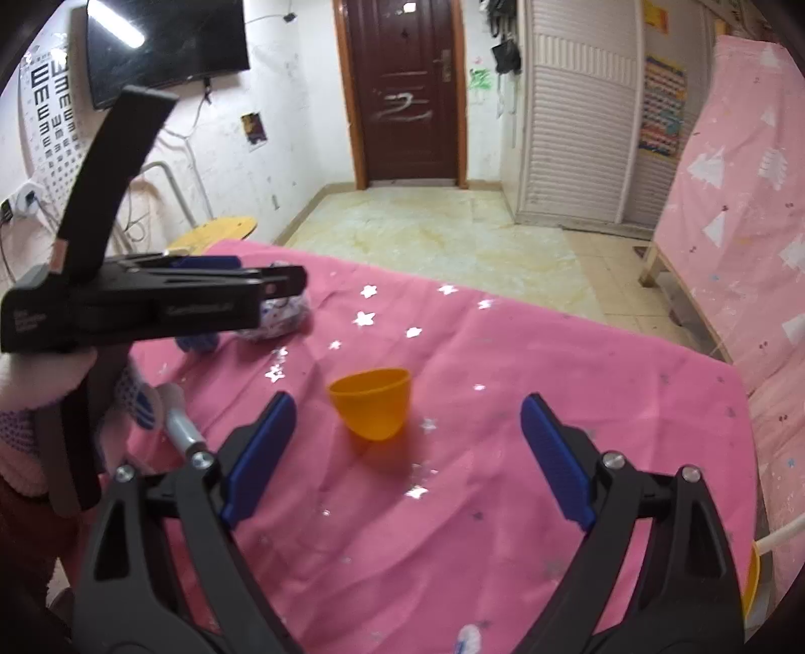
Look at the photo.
The physical width of the orange plastic cup seen at x=373, y=400 comes out to 3.4 centimetres.
The distance from the camera to the orange plastic cup seen at x=373, y=400 is 13.2 centimetres.
